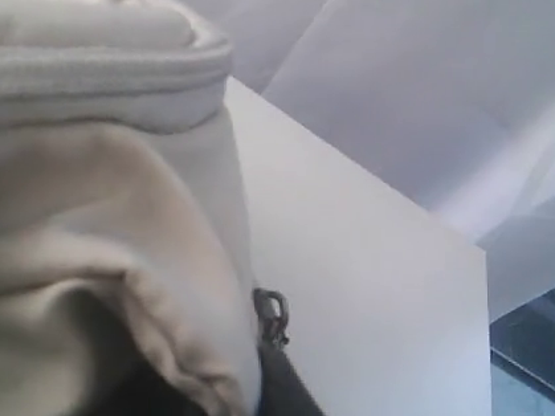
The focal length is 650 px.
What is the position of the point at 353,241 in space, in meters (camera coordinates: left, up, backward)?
(-0.066, -0.030, -0.579)

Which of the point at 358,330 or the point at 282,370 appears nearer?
the point at 282,370

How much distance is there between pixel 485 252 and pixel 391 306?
0.19 meters

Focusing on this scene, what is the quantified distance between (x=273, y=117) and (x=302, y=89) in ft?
0.13

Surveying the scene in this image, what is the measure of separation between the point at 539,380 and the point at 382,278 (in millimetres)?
1618

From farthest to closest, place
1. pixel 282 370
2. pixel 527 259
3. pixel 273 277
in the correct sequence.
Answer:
pixel 527 259, pixel 273 277, pixel 282 370

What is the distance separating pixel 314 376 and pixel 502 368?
162.3 cm

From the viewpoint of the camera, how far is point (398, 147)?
0.64m

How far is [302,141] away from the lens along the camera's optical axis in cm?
63.8

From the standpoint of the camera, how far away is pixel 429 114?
60.8cm

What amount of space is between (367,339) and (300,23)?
0.28 m

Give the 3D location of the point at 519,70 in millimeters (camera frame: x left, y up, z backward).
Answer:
(-201, 114, -567)

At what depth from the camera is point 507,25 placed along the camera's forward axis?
546mm

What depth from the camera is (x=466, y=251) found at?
673mm

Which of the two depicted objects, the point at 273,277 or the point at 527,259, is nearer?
the point at 273,277

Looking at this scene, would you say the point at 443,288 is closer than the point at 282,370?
No

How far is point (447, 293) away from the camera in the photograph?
60.6 cm

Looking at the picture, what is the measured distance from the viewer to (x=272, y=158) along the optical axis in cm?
59.0

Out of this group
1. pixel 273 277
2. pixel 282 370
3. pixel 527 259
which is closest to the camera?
pixel 282 370

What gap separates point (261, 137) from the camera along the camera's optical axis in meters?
0.60

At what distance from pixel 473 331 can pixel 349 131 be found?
0.21m

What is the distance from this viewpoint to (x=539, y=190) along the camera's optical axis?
24.85 inches

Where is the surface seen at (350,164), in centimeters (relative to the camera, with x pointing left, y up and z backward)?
(-7.2, 4.3, -65.7)
